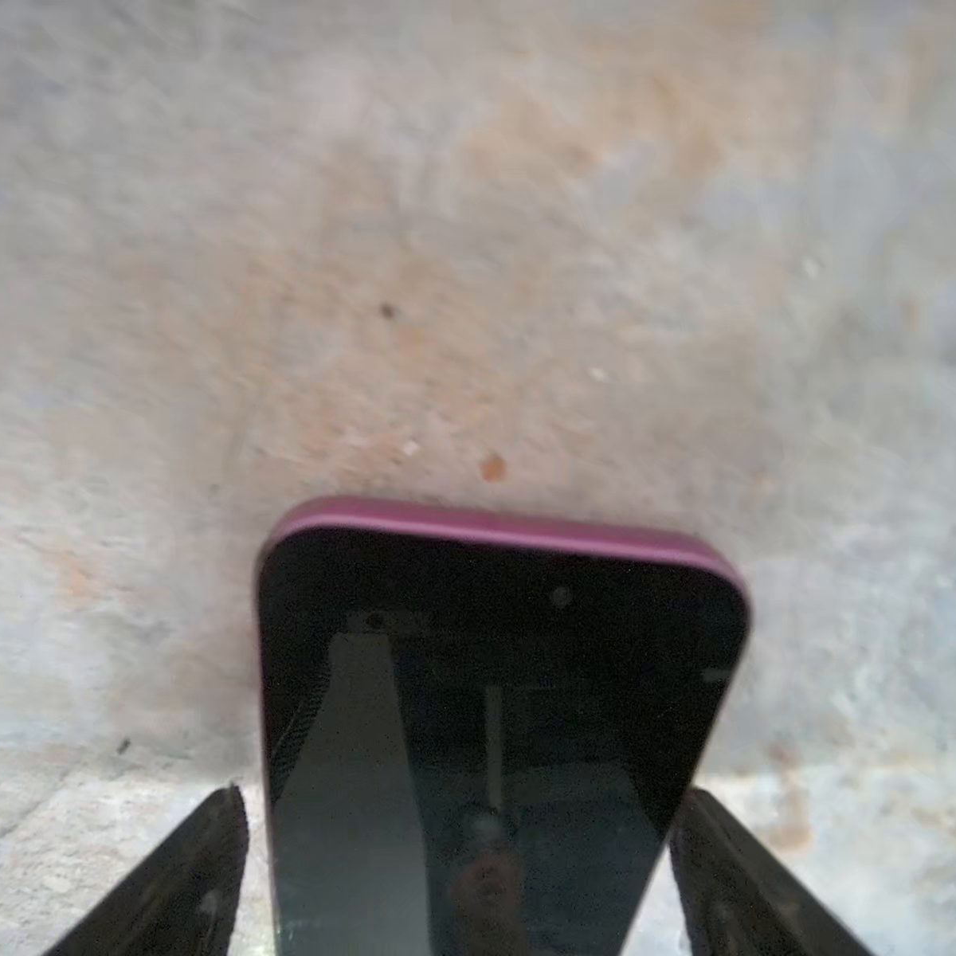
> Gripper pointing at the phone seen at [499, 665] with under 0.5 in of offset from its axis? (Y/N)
N
